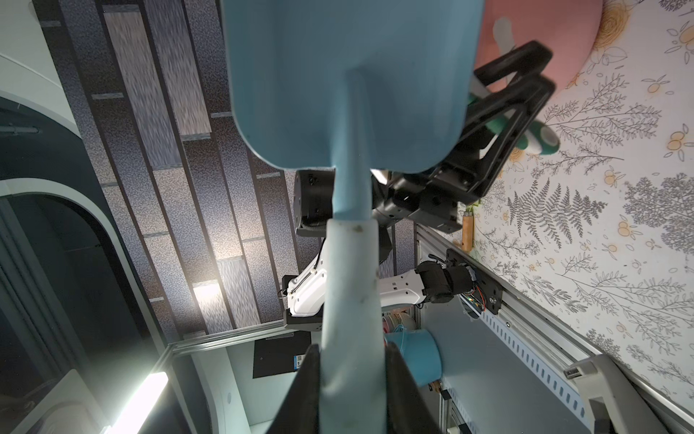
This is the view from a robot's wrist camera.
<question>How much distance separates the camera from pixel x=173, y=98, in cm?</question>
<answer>64.4</answer>
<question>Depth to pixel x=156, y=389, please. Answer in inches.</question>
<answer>26.9</answer>
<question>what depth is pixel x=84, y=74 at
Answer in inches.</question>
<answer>23.4</answer>
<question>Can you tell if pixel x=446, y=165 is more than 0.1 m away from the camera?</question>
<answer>Yes</answer>
